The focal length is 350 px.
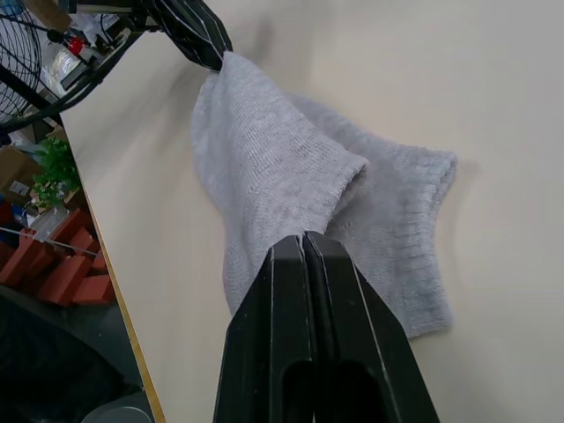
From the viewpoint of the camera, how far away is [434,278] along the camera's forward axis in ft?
0.38

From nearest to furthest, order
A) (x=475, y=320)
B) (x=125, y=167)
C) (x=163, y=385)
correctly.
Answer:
(x=475, y=320)
(x=163, y=385)
(x=125, y=167)

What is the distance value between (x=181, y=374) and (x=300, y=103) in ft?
0.50

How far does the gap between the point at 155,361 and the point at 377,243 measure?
123 mm

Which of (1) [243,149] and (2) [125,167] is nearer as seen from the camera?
(1) [243,149]

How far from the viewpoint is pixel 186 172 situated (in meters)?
0.25

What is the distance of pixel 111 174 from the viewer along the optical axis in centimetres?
31.3

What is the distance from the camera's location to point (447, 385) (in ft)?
0.34

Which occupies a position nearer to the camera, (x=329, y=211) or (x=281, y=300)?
(x=281, y=300)

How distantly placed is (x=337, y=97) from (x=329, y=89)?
12mm

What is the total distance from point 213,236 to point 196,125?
0.07 metres

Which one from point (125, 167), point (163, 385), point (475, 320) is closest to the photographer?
point (475, 320)

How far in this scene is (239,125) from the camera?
0.15m

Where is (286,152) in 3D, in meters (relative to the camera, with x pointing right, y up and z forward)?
(0.002, 0.022, 0.135)

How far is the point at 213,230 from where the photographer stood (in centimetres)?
20.0

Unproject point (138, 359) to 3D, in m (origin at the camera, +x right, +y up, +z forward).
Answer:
(-0.073, -0.077, 0.174)

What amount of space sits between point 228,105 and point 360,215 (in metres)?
0.08

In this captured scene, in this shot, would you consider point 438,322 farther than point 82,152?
No

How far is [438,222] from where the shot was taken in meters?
0.13

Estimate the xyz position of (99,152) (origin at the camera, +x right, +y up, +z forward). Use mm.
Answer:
(-189, 57, 355)

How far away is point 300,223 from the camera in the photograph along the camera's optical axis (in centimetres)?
11.6

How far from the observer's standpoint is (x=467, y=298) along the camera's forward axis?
0.11 m
